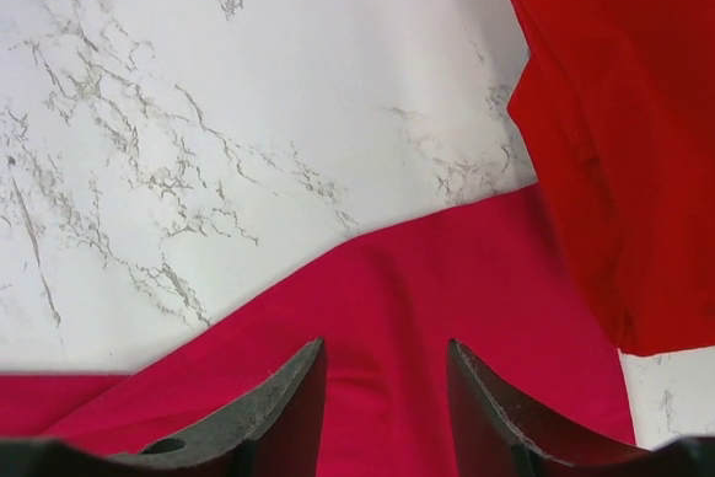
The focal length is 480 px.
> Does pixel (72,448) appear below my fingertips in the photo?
Yes
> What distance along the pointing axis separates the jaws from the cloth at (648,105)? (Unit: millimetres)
58 millimetres
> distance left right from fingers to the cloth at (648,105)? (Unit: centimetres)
Right: 8.2 centimetres
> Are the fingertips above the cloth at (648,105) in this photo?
No
